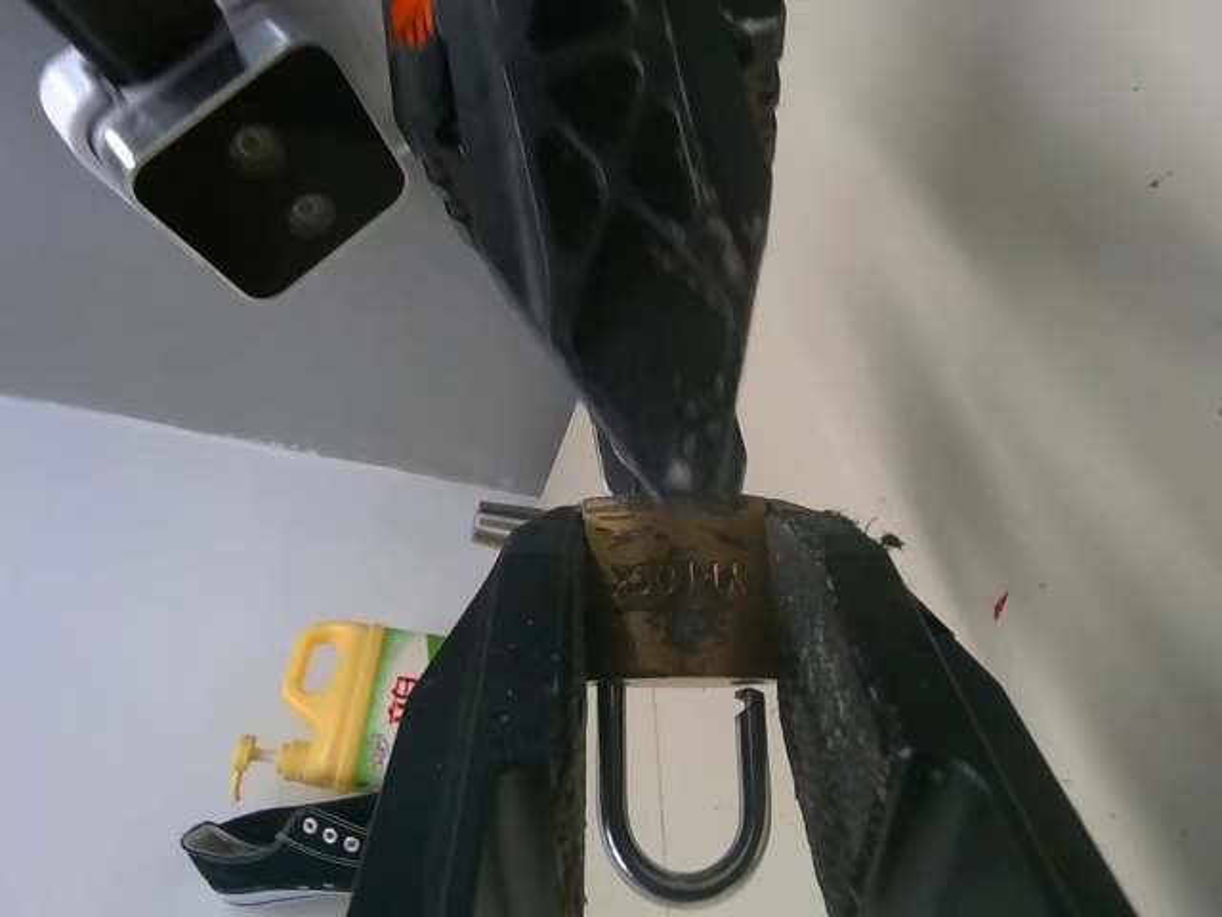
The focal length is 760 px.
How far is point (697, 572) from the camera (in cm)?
8.7
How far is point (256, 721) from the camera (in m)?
0.665
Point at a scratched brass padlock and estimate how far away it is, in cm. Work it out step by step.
Pixel: (680, 610)
Edges: (678, 507), (678, 677)
Apparent span = 677 - 507 = 170 px
Physical span ≈ 1.9 cm
Distance from the camera = focal length * physical span / apparent span = 760 * 1.9 / 170 = 8.5 cm
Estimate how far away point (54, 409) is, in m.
0.817
